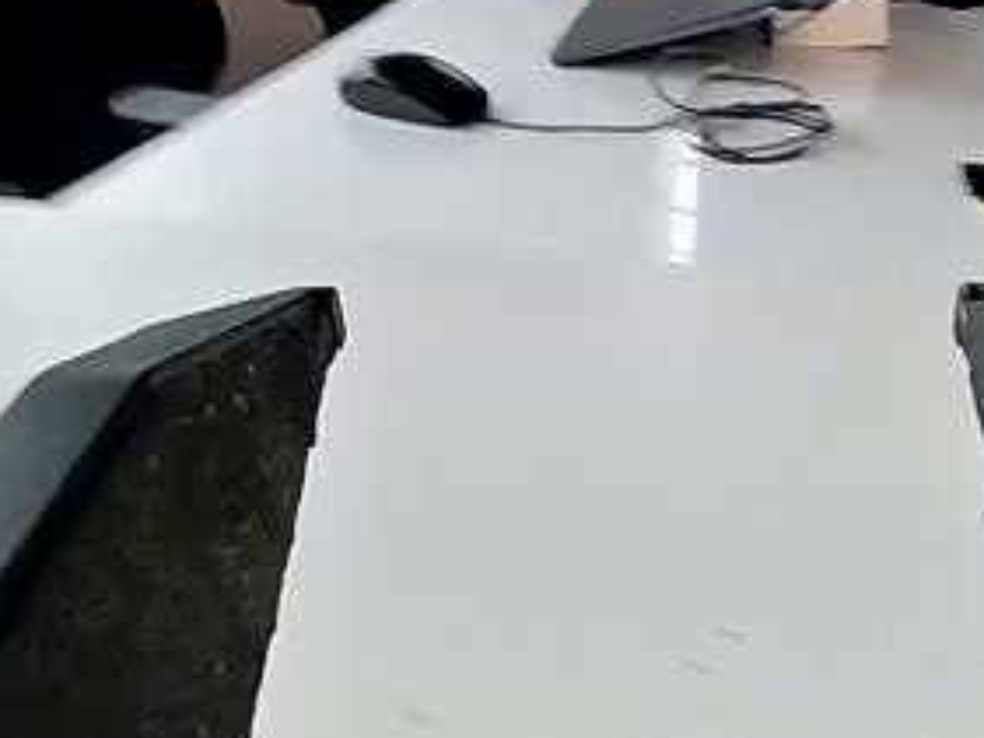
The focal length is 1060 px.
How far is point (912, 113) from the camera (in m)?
0.711
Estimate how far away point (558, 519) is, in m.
0.321
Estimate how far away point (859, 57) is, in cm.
82.9
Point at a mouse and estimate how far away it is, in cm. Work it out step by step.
Location: (400, 85)
Edges: (346, 74), (487, 102)
Size in the image = sqrt((487 - 346)**2 + (102 - 74)**2) = 144 px
True size ~ 9.1 cm
Depth = focal length * true size / size in the image = 1060 * 9.1 / 144 = 67.0 cm
